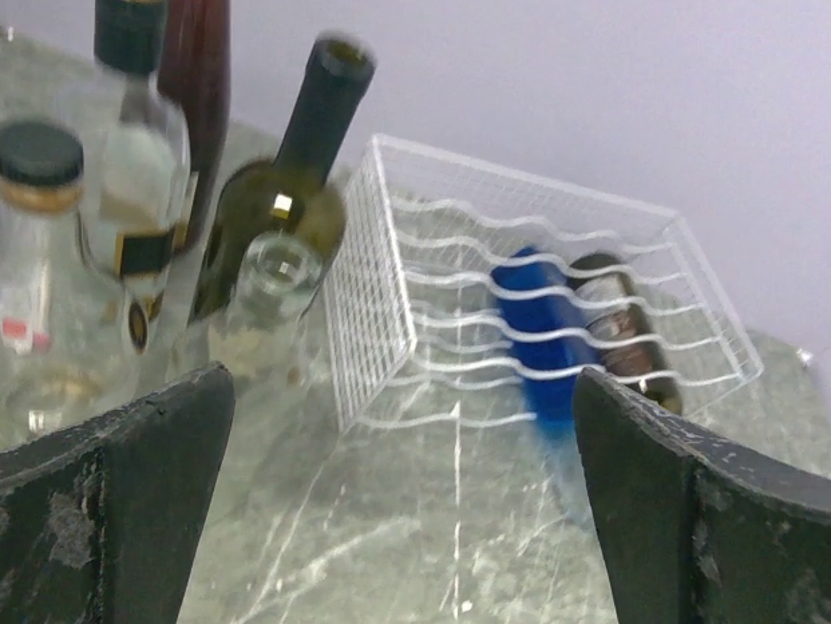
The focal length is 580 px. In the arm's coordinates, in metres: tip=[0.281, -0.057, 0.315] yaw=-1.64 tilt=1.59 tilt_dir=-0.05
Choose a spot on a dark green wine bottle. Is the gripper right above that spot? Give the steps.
Dark green wine bottle: pixel (279, 196)
Where the gripper would land: (202, 619)
Offset right in the picture ~ -0.036 m (measured in the arm's xy plane; from this camera angle, the point appears right of the landing spot)
Offset up in the picture ~ 0.160 m
Picture right, in the arm's axes = (cos(yaw), sin(yaw)) = (cos(-1.64), sin(-1.64)) = (-0.069, -0.998)
Picture up, in the arm's axes = (-sin(yaw), cos(yaw)) = (0.998, -0.069)
Move = offset right * picture right + offset up * picture up = -0.036 * (-0.069, -0.998) + 0.160 * (0.998, -0.069) = (0.162, 0.025) m
New position = tip + move = (0.281, -0.057) + (0.162, 0.025) = (0.443, -0.032) m
Distance to move = sqrt(0.162**2 + 0.025**2) = 0.164 m
Lined up (within 0.02 m)? 0.164 >= 0.02, so no
